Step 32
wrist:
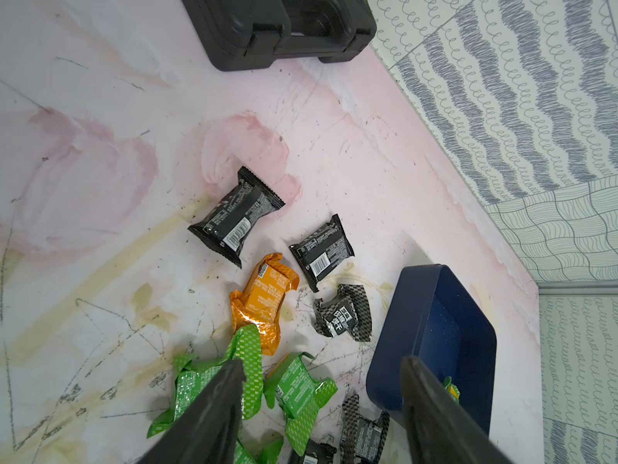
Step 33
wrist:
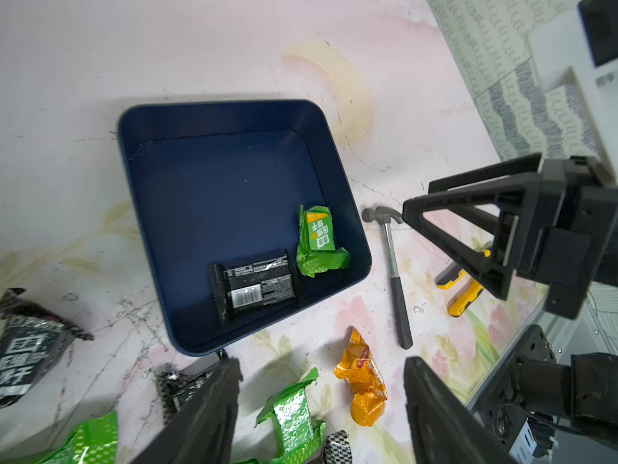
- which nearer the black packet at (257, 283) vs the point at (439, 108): The black packet at (257, 283).
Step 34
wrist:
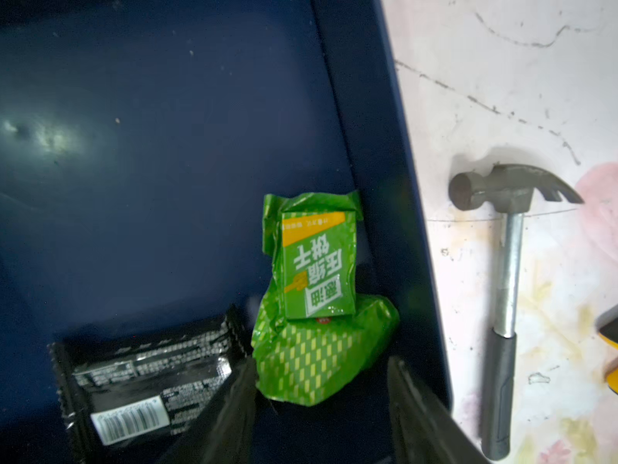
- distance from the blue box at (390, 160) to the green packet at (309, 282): 5.3 cm.
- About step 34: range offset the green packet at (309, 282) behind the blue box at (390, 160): 2.7 cm.
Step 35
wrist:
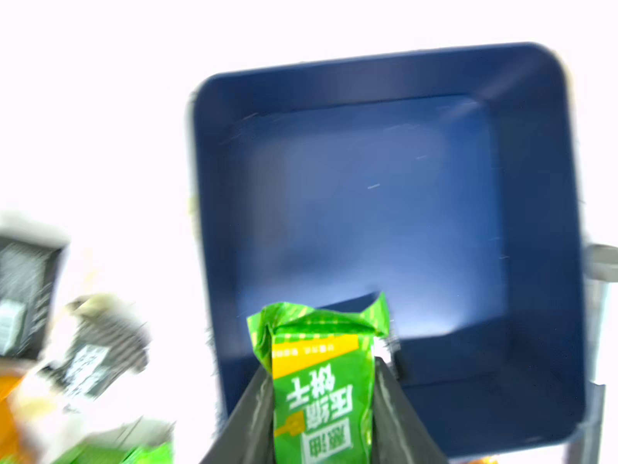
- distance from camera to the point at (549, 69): 12.3 cm.
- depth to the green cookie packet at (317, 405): 6.7 cm.
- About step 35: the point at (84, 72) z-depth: 17.8 cm.
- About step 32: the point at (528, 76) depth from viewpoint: 40.8 cm.
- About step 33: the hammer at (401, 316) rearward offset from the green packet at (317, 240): 4.2 cm.
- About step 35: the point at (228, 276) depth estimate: 17.1 cm.
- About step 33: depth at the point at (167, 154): 25.8 cm.
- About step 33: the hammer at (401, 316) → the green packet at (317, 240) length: 14.5 cm.
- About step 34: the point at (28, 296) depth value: 11.4 cm.
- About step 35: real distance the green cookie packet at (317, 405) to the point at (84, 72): 23.4 cm.
